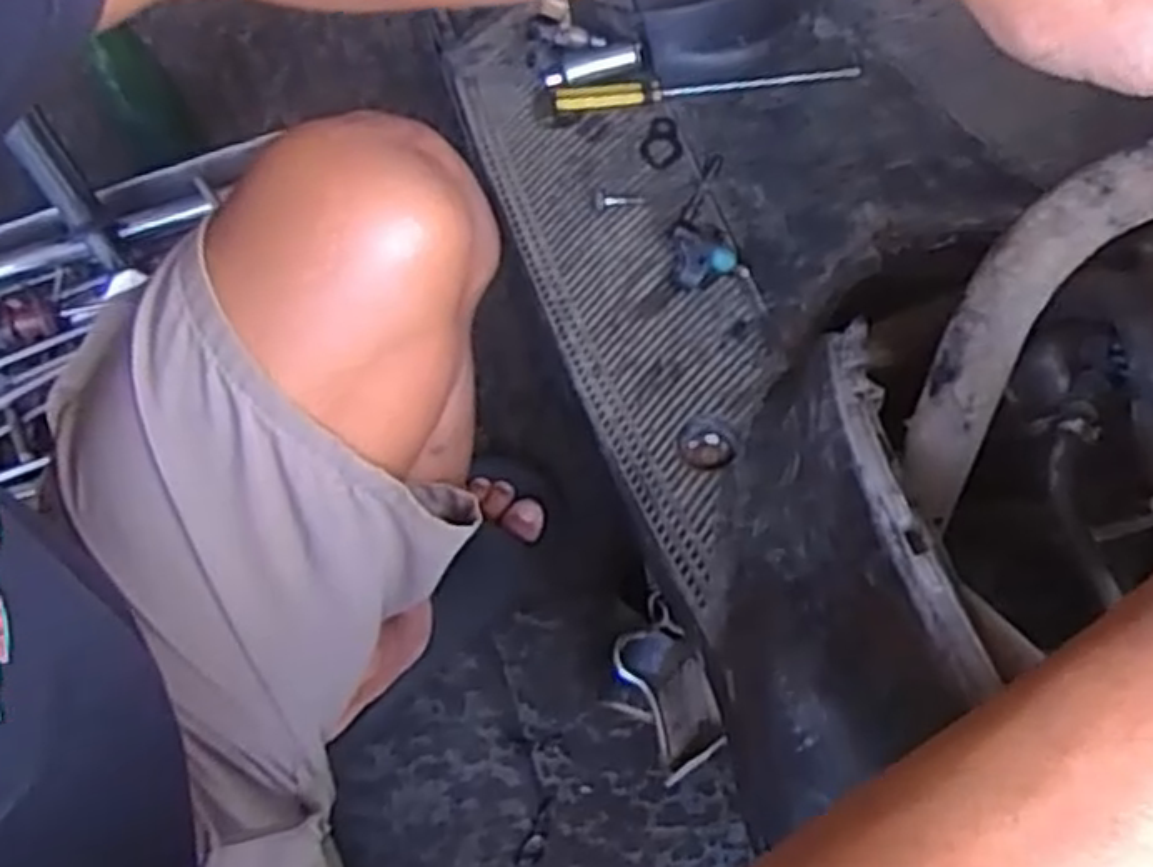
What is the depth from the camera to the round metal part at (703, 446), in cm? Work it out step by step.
Edge pixels: (677, 443), (737, 443)
Actual span parallel to the image plane ≈ 3.1 cm
Span in pixels = 737 − 677 = 60 px
Focal length ≈ 1070 px
Depth = focal length × actual span / span in pixels = 1070 × 3.1 / 60 = 55.3 cm
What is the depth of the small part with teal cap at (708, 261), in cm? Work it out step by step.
Edge pixels: (670, 261), (739, 261)
Actual span parallel to the image plane ≈ 3.8 cm
Span in pixels = 739 − 670 = 69 px
Depth = focal length × actual span / span in pixels = 1070 × 3.8 / 69 = 58.9 cm
